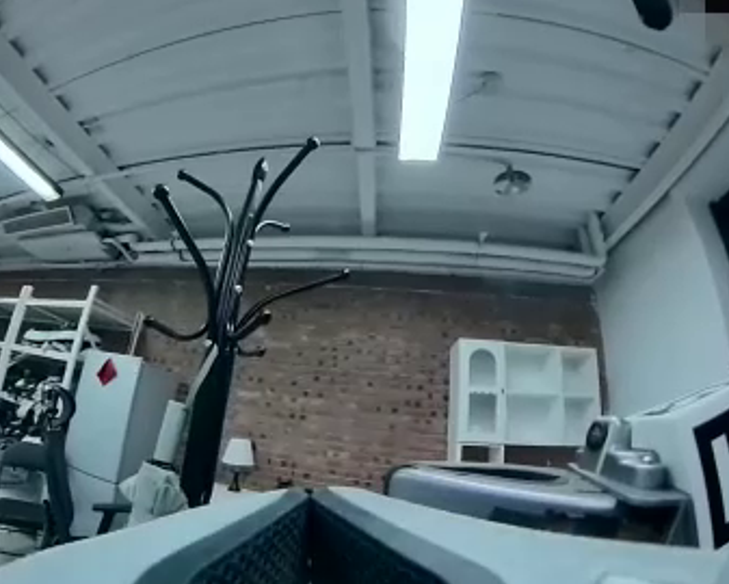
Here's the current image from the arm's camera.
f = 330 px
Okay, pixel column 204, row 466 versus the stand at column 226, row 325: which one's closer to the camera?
pixel column 204, row 466
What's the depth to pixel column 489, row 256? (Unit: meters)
2.42 meters
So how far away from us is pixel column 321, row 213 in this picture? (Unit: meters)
2.65 meters
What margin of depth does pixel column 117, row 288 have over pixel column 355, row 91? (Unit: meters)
1.26 meters
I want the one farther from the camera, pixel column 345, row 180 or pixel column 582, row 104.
pixel column 345, row 180
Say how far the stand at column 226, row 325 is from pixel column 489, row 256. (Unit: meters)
2.28 meters
